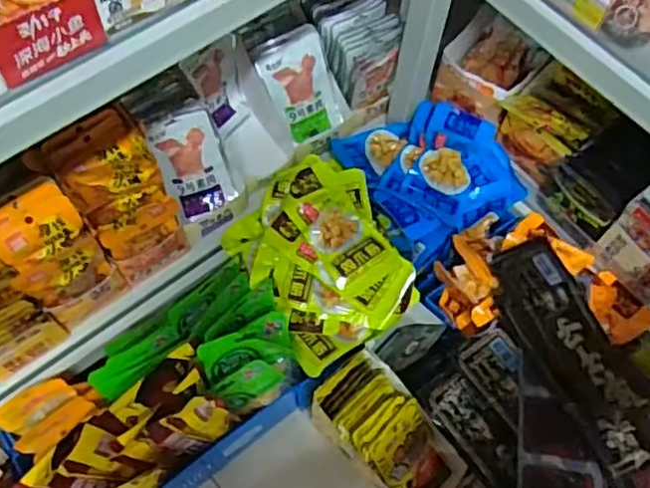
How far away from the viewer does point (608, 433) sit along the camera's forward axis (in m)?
0.65

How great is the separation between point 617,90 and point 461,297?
10.92 inches

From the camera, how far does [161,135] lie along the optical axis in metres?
0.68

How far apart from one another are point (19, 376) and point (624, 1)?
25.43 inches

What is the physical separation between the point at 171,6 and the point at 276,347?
1.252 ft

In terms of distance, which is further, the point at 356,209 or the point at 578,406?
the point at 356,209

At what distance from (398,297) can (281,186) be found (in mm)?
176

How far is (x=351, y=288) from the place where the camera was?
695 mm

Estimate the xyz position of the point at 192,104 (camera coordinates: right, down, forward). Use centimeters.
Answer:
(-13.8, -14.6, 69.1)

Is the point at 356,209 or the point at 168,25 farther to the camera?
the point at 356,209

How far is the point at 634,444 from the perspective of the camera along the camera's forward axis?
64.5 centimetres

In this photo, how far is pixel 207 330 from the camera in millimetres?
660

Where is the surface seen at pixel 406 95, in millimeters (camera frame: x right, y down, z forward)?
(90, -164, 728)

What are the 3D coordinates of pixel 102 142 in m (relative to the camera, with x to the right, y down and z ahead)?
(-0.208, -0.094, 0.617)

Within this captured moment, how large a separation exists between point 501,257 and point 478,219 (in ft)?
0.23

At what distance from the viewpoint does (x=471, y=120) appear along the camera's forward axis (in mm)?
764

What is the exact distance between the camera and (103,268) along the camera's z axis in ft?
2.14

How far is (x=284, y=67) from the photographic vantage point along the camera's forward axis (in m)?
0.71

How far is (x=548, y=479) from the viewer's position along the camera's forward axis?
0.63m

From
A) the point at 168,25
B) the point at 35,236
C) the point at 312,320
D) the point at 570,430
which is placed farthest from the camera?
the point at 312,320

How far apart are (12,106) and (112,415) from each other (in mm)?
347

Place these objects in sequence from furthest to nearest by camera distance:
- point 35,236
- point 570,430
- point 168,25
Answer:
point 570,430 → point 35,236 → point 168,25

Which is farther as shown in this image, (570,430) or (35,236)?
(570,430)
